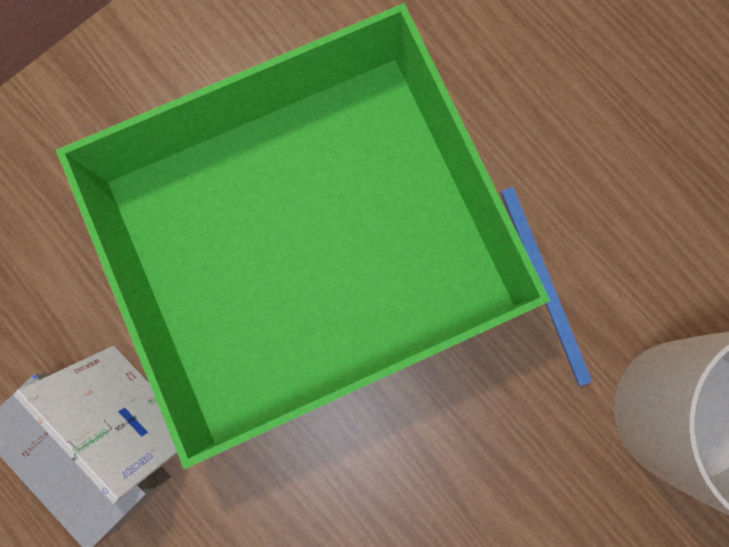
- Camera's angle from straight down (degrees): 7
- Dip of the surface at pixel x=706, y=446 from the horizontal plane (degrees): 0
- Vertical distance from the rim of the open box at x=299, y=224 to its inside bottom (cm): 6.0
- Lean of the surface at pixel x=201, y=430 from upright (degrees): 0
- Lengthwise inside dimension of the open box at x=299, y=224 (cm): 21.0
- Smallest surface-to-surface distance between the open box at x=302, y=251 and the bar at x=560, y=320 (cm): 1.6
